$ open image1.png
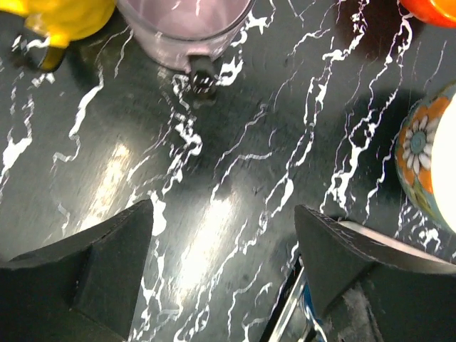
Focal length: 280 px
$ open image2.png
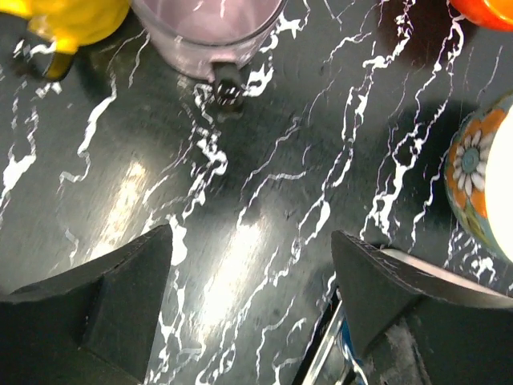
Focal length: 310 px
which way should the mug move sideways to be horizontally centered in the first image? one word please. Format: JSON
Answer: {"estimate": "left"}
